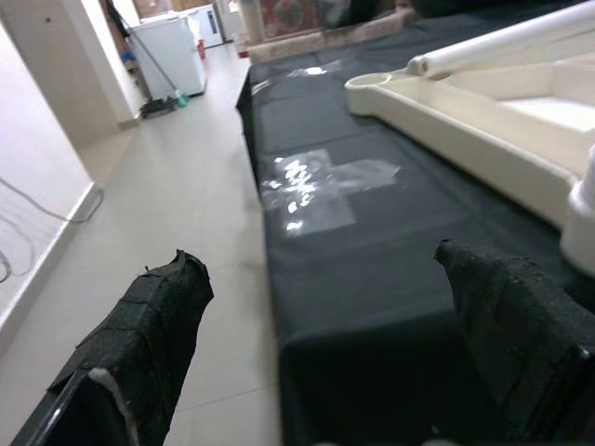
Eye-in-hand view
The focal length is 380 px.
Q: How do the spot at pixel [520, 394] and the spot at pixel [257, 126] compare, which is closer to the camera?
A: the spot at pixel [520, 394]
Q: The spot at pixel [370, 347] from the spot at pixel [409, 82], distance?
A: 35.2 cm
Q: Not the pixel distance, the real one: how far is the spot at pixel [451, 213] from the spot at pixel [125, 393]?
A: 25.9 cm
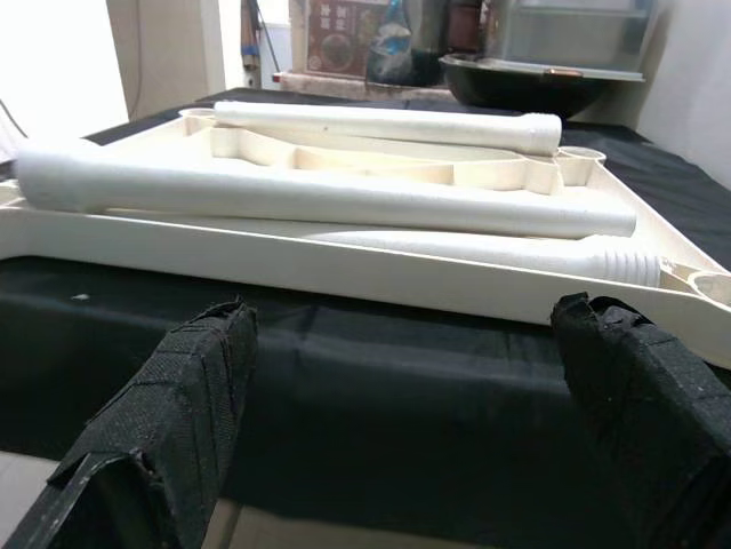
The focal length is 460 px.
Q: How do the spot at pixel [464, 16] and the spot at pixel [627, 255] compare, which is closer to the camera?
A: the spot at pixel [627, 255]
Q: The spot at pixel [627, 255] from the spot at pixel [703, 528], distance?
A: 22.2 cm
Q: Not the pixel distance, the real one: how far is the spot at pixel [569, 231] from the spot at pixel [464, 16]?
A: 110.2 cm
